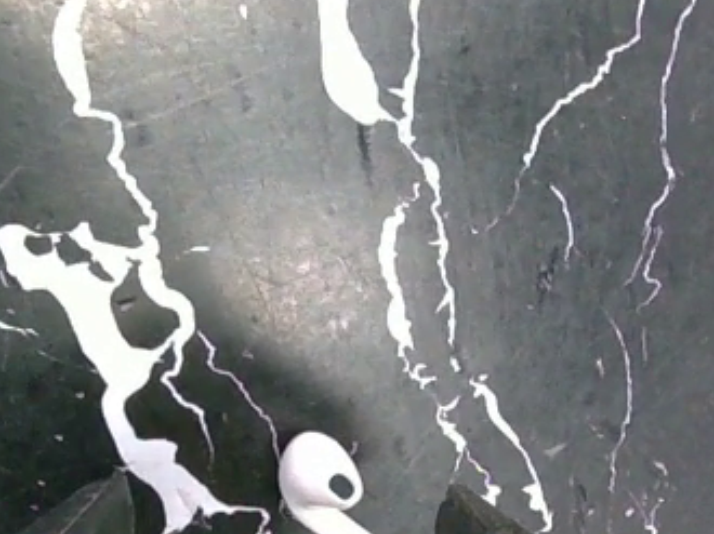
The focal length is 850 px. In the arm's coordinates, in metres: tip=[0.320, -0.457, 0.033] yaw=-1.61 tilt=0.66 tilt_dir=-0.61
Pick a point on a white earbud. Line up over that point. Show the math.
White earbud: at (319, 478)
Where the gripper would land: (256, 471)
Error right in the picture ≈ 0.012 m
Error up in the picture ≈ -0.003 m
Picture right, in the arm's axes = (cos(yaw), sin(yaw)) = (cos(-1.61), sin(-1.61)) = (-0.039, -0.999)
Picture up, in the arm's axes = (-sin(yaw), cos(yaw)) = (0.999, -0.039)
Move = error right × picture right + error up × picture up = 0.012 × (-0.039, -0.999) + (-0.003) × (0.999, -0.039) = (-0.003, -0.012) m
Goal = tip + move = (0.320, -0.457) + (-0.003, -0.012) = (0.317, -0.469) m
Distance to move = √((-0.003)² + (-0.012)²) = 0.012 m
Lined up to begin with (within 0.02 m)? 0.012 < 0.02, so yes
